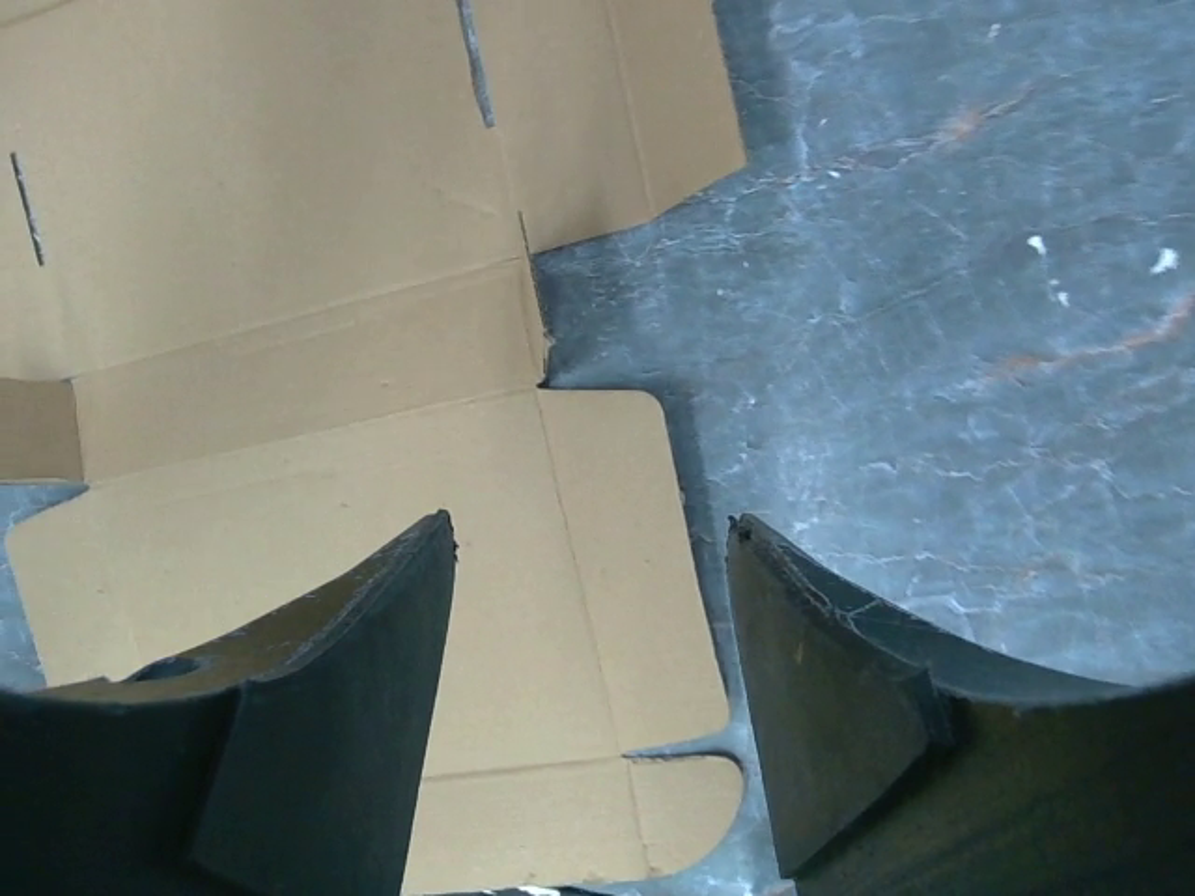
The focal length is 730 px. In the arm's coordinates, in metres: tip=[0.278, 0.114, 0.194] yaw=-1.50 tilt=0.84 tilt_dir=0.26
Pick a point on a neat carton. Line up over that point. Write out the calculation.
Neat carton: pixel (271, 335)
Going straight down, the gripper lands at: (673, 459)
Gap right in the image ≈ -0.199 m
Gap up in the image ≈ 0.058 m
Image right, in the arm's axes = (cos(yaw), sin(yaw)) = (cos(-1.50), sin(-1.50)) = (0.071, -0.997)
Image up, in the arm's axes = (-sin(yaw), cos(yaw)) = (0.997, 0.071)
Move = gap right × image right + gap up × image up = -0.199 × (0.071, -0.997) + 0.058 × (0.997, 0.071) = (0.044, 0.203) m
Target = tip + move = (0.278, 0.114) + (0.044, 0.203) = (0.322, 0.317) m
Distance to move = √(0.044² + 0.203²) = 0.208 m
Already lined up (within 0.02 m)? 0.208 ≥ 0.02, so no
